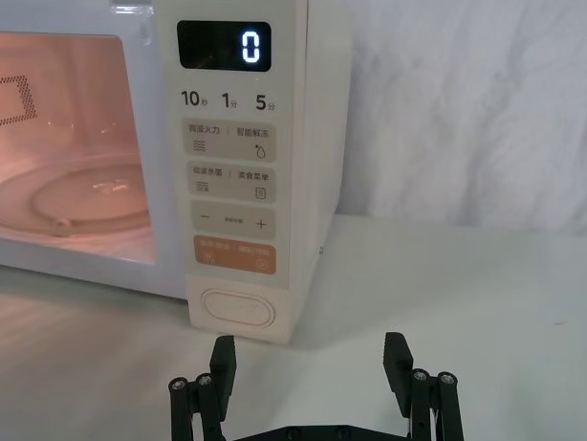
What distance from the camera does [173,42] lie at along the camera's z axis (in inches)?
8.00

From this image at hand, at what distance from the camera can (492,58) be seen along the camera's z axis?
48.2cm

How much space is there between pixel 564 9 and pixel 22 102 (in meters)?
0.70

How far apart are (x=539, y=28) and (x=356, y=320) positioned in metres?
0.43

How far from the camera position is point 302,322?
32.5 centimetres

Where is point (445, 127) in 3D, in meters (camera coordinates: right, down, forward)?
(0.212, -0.130, 0.525)

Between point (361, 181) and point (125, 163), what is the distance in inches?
13.56

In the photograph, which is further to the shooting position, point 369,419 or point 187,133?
point 369,419

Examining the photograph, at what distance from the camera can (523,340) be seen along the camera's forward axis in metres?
0.31

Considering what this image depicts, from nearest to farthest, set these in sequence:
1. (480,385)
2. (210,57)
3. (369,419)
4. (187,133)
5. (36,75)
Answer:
(210,57) → (187,133) → (369,419) → (480,385) → (36,75)

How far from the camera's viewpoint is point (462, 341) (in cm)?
31.1

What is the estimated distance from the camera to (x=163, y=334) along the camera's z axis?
305 mm

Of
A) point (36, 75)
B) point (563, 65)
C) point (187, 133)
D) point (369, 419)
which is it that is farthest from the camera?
point (36, 75)

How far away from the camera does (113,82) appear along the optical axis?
554 mm

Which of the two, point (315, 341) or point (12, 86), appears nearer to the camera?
point (315, 341)

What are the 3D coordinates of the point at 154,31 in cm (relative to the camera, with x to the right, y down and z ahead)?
(-7.6, -10.3, 20.4)

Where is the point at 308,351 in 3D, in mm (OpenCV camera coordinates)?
(12, 103, 297)

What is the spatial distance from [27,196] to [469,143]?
0.56 meters

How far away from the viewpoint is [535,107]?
0.50 metres

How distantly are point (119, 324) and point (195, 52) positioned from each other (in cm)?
22.9

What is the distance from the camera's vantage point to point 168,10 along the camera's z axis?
196mm

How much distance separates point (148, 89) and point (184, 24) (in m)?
0.04

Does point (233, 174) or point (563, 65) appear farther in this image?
point (563, 65)
